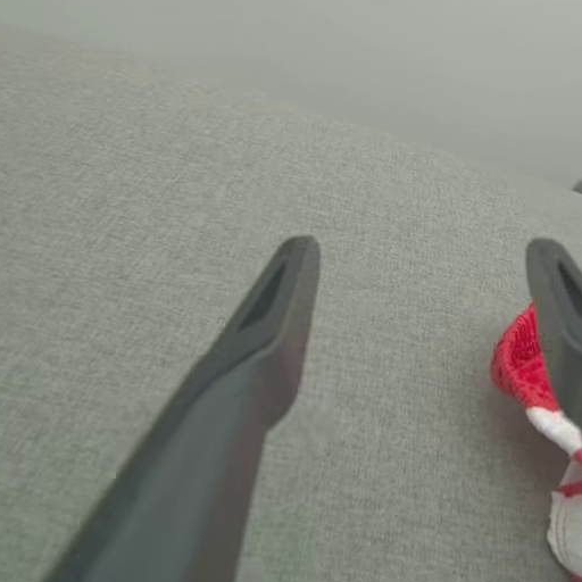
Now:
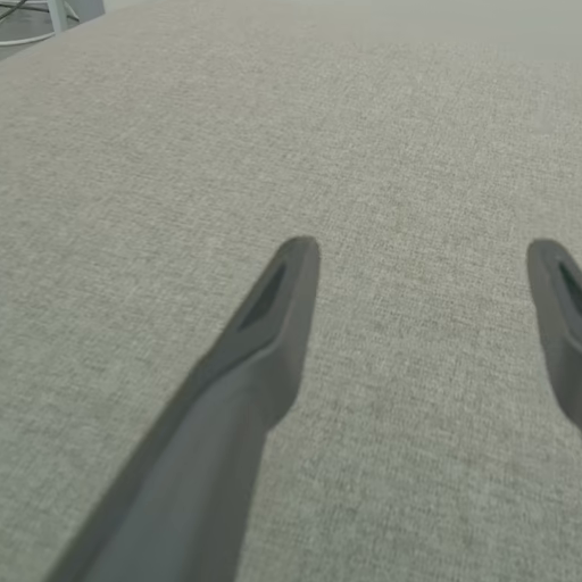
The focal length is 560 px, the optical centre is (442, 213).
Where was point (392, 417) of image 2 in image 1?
out of view
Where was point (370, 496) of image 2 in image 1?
out of view
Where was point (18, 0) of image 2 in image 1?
out of view
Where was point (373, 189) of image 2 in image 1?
[116, 415]
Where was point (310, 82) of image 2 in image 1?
[63, 209]
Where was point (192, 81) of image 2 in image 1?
out of view
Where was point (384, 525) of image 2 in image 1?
out of view
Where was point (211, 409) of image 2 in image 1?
on the gripper
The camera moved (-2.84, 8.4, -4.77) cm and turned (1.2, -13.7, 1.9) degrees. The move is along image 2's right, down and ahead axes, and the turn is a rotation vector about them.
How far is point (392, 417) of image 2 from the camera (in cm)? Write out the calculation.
Match in image 1: out of view, so can't triangulate
Depth by eye ≈ 16.6 cm
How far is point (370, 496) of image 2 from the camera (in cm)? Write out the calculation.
Match in image 1: out of view, so can't triangulate
Depth by eye ≈ 15.0 cm
